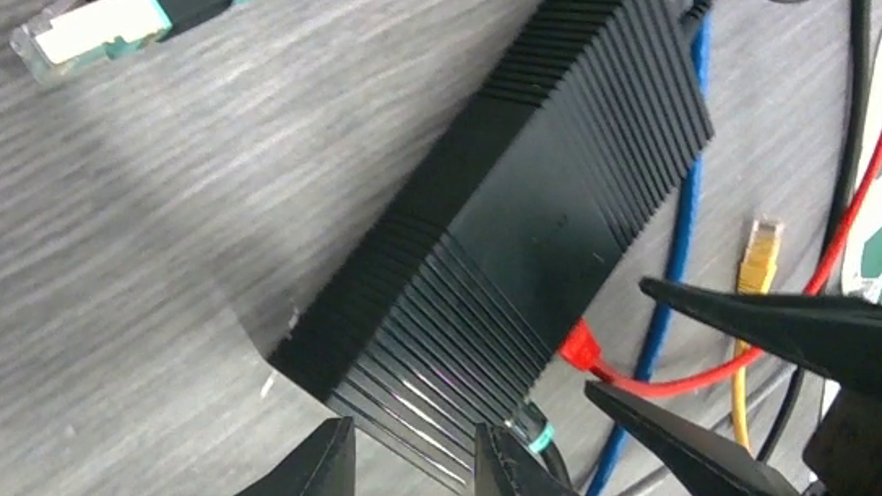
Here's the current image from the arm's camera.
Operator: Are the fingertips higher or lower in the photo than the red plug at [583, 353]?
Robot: lower
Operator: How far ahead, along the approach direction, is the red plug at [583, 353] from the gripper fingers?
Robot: 7.3 centimeters
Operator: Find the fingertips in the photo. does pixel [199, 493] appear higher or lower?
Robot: lower
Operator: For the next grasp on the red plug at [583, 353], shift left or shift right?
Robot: right
